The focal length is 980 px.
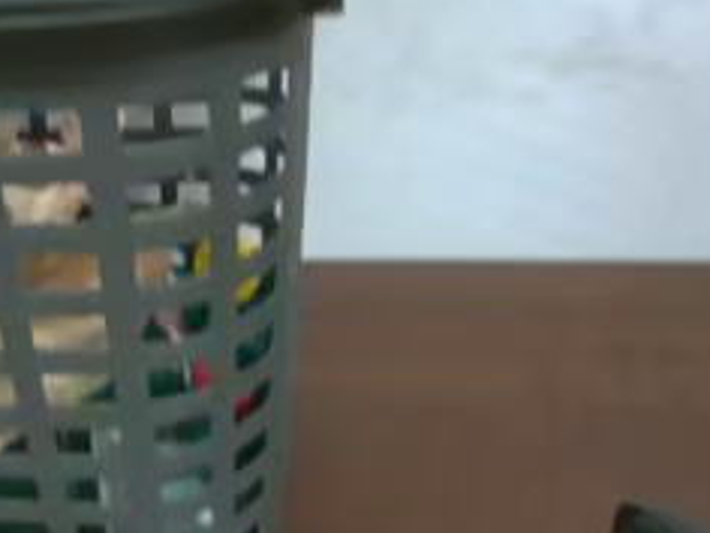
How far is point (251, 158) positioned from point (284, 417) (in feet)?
0.353

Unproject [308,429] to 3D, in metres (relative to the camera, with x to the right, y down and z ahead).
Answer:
(-0.026, 0.083, 0.517)

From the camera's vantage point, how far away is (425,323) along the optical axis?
60.5cm

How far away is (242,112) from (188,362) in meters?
0.081

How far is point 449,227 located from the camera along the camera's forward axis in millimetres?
664

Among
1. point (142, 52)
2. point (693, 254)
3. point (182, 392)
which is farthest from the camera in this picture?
point (693, 254)

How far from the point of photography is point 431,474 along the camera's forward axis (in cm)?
49.1

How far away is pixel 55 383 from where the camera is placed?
1.006ft

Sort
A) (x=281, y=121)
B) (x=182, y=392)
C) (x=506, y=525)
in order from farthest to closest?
(x=506, y=525) > (x=182, y=392) > (x=281, y=121)

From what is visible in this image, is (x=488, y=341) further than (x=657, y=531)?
Yes

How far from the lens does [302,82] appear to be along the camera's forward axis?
296mm

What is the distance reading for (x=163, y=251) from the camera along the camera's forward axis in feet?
0.938

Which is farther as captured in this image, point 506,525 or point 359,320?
point 359,320

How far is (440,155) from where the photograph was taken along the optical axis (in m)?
0.639

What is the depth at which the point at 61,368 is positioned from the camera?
295 millimetres

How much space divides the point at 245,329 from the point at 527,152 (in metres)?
0.364

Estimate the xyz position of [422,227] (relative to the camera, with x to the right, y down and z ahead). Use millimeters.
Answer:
(40, -26, 664)

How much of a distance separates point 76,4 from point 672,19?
453mm

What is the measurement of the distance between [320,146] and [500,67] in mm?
118

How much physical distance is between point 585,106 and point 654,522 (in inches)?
21.57

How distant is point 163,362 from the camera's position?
0.297 meters

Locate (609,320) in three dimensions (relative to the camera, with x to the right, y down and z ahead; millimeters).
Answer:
(139, 29, 612)

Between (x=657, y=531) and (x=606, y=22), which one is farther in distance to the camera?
(x=606, y=22)
